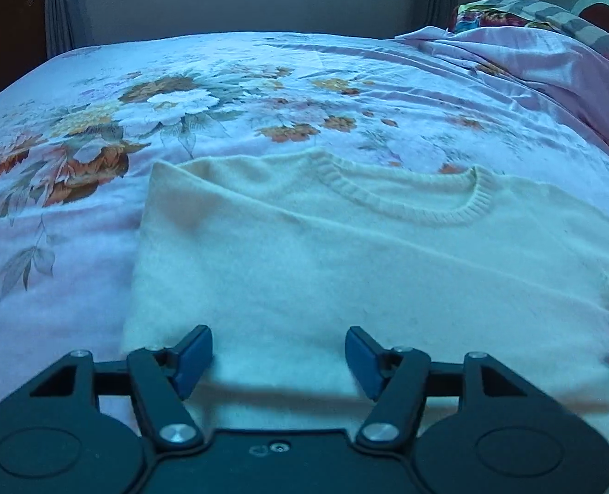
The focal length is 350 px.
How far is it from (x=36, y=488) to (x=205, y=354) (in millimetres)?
96

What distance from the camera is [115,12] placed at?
4.009 ft

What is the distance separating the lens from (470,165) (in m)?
0.323

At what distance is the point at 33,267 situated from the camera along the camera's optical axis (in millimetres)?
185

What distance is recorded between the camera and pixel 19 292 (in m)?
0.169

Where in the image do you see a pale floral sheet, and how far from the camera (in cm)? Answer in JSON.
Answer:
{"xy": [128, 124], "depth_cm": 34.0}

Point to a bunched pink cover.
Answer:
(565, 74)

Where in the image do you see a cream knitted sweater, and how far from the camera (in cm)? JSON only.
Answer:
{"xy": [336, 259], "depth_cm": 20.2}

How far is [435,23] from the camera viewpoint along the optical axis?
4.503 feet

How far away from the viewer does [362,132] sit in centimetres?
34.8

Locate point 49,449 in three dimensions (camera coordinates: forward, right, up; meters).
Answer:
(0.043, -0.047, -0.038)

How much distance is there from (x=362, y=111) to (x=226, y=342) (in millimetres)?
344

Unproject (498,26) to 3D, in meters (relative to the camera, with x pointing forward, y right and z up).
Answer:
(0.682, 0.545, 0.602)

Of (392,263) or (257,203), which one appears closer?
(392,263)

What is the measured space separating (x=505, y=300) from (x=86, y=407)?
218 mm

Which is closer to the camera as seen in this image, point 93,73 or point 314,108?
point 314,108

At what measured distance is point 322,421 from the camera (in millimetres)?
134

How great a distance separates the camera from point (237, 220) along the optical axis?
217 millimetres

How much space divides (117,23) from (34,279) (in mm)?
1749

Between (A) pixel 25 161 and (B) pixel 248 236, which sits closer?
(B) pixel 248 236
